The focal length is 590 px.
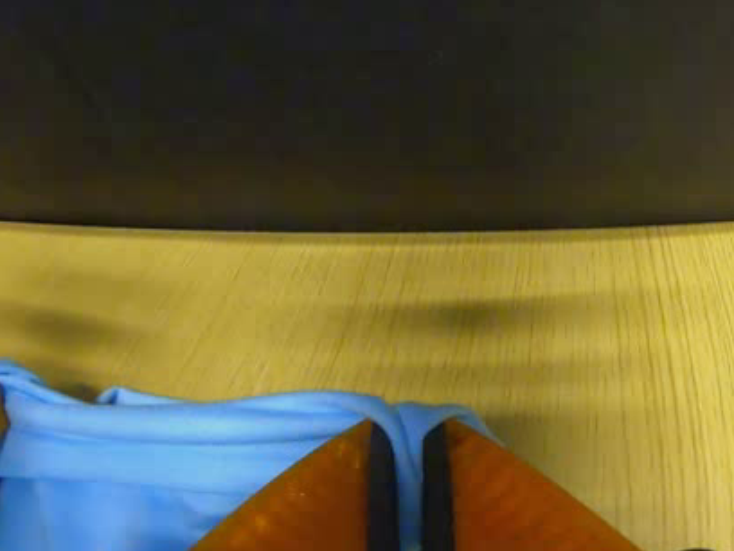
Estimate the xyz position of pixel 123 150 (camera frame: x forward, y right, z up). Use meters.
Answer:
(0.265, -0.123, 0.066)

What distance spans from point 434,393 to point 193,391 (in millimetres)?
114

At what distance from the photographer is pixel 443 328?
10.21 inches

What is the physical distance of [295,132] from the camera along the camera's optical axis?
0.232 metres

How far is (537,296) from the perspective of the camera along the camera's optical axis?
0.257 meters

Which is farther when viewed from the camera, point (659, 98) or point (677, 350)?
point (677, 350)

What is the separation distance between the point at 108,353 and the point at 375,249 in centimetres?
16.1

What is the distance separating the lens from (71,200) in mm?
335

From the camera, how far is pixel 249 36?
182 millimetres

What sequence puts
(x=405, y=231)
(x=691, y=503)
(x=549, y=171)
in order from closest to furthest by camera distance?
(x=691, y=503) < (x=549, y=171) < (x=405, y=231)

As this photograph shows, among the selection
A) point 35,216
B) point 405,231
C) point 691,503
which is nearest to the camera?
point 691,503

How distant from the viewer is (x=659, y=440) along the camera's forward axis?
0.191 meters

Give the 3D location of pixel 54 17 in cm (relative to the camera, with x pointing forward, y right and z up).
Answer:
(18.0, -12.5, 10.6)

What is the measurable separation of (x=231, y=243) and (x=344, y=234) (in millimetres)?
71

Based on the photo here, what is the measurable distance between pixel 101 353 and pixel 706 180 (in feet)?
1.052

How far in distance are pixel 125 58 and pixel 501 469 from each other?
0.206m

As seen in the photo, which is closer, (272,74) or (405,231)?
(272,74)

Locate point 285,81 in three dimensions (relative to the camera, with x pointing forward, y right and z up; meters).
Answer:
(0.202, -0.031, 0.081)

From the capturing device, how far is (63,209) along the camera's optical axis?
0.348 meters

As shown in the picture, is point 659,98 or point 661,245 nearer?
point 659,98

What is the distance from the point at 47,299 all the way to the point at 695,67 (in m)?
0.382

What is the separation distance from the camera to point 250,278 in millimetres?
313

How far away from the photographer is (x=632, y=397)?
0.207 metres
